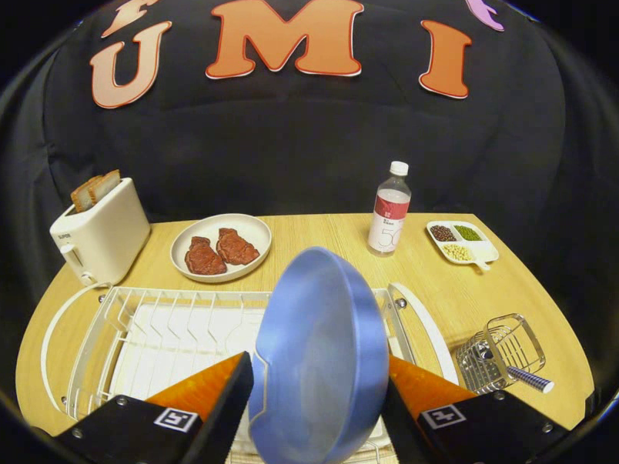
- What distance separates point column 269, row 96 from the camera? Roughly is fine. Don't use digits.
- Nineteen inches
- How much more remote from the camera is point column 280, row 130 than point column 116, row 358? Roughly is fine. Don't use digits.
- Twelve inches
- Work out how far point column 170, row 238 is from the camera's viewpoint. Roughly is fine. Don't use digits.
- Twenty inches
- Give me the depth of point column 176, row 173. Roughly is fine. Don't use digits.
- Twenty-three inches
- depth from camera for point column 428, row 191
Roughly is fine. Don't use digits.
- Twenty-six inches
